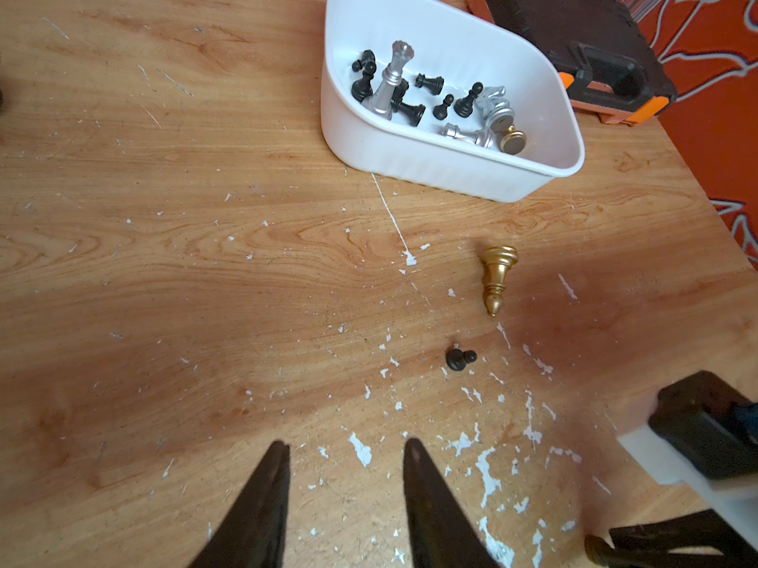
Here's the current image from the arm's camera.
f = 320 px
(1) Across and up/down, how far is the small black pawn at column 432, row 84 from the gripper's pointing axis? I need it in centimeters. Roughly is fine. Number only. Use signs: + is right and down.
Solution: +9, -10
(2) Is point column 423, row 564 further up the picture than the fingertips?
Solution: no
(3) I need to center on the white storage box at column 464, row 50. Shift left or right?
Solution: right
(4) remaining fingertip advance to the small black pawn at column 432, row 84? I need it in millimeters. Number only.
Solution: 328
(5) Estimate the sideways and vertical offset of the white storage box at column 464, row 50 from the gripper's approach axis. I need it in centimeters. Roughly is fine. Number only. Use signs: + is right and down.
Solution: +12, -13
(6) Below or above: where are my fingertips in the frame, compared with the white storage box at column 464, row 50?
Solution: below
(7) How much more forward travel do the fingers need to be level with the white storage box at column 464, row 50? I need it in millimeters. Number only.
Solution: 331
